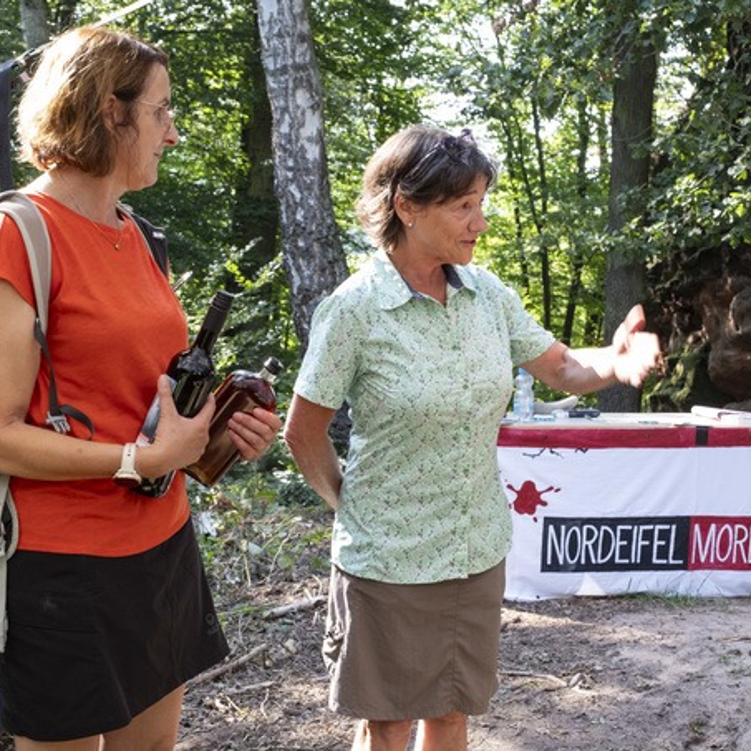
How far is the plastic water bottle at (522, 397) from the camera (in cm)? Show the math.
Opposite edges: (524, 369), (521, 421)
Actual size ≈ 29.7 cm
Size in the image = √((524 - 521)² + (421 - 369)²) = 52 px
Focal length ≈ 1060 px
Depth = focal length · actual size / size in the image = 1060 · 29.7 / 52 = 605.4 cm
